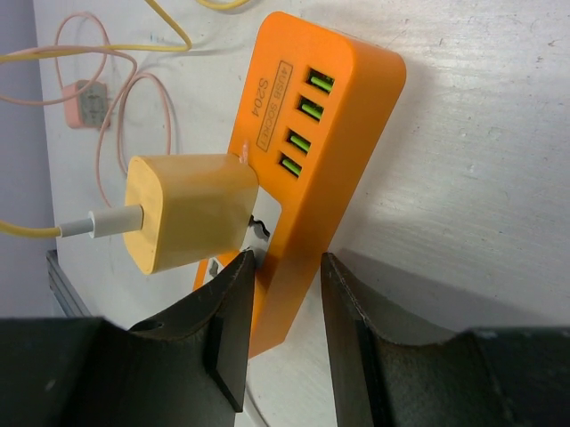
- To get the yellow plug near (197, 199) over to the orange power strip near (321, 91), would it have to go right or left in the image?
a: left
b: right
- b
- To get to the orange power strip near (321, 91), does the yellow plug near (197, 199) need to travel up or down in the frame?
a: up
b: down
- a
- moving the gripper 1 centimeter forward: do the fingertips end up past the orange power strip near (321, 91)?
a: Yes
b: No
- b
